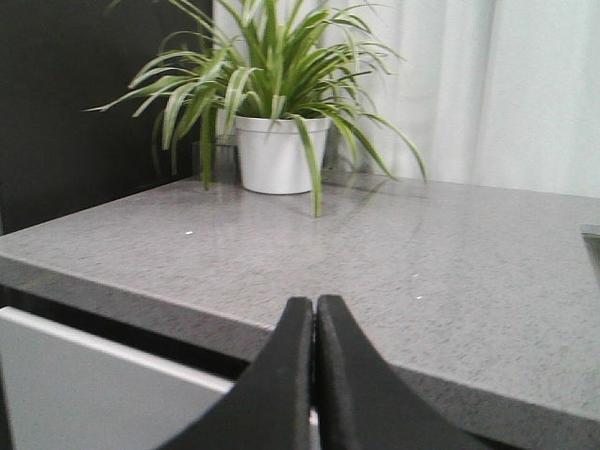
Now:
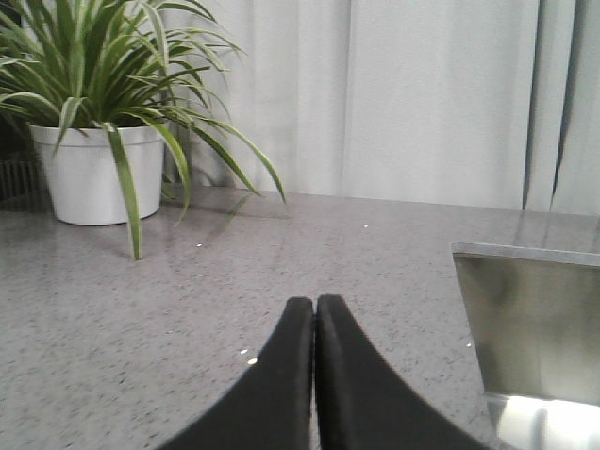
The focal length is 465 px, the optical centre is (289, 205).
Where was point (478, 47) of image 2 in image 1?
out of view
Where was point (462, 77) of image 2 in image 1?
[597, 80]
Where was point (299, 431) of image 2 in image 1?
on the gripper
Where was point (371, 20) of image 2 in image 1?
[511, 29]
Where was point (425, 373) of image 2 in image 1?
[557, 301]
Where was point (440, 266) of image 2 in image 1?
[568, 240]
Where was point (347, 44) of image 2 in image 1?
[488, 50]
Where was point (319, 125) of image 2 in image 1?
[455, 120]
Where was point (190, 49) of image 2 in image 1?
[355, 57]
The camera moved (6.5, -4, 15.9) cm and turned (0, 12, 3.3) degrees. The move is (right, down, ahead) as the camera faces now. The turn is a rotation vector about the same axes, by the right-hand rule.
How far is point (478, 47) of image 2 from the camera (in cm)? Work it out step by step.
Same point in image 1: out of view, so can't triangulate
Depth by eye ~ 68.6 cm
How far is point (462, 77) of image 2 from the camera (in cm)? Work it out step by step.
Same point in image 1: (597, 80)
Lens distortion: small
Without the rotation = (597, 80) rotated by (0, -12, -3.3) degrees = (466, 80)
Disparity in x = 466 - 462 = 4 px, too small to triangulate
Depth by eye ~ 70.2 cm
